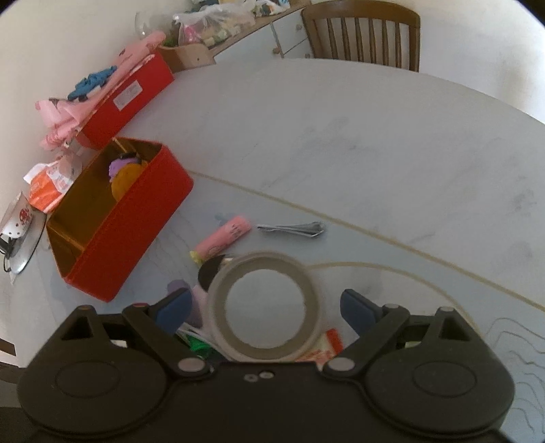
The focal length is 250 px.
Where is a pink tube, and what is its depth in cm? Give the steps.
Pixel: (237, 226)
Edges: (193, 259), (246, 220)
Apparent size = √((246 − 193)² + (259 − 220)²) = 66 px
Real size ≈ 5.9 cm
Distance from the camera = focal length × real size ÷ apparent size = 250 × 5.9 ÷ 66 = 22.3 cm
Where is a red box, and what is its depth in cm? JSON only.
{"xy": [99, 237], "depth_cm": 20.7}
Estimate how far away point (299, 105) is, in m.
0.306
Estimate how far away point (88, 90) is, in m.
0.379
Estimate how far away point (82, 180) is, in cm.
31.4
